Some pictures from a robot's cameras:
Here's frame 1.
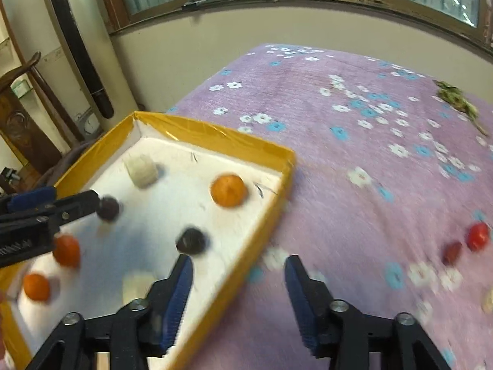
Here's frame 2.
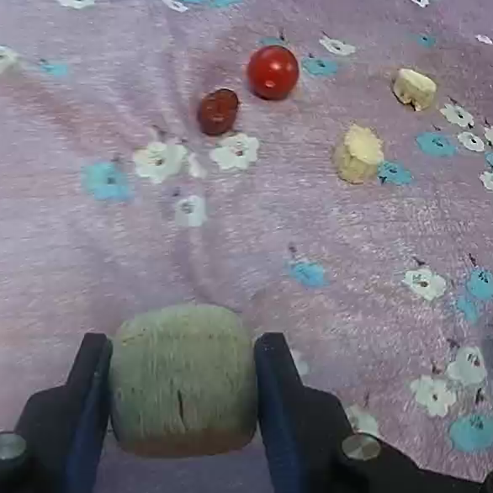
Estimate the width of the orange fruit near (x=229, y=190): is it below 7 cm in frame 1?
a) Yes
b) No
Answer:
a) Yes
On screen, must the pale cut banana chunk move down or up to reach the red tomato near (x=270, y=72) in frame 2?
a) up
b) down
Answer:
a) up
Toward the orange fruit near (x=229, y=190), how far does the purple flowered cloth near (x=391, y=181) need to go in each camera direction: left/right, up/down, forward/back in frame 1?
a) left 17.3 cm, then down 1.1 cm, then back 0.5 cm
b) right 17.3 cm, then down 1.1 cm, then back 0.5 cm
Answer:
a) left 17.3 cm, then down 1.1 cm, then back 0.5 cm
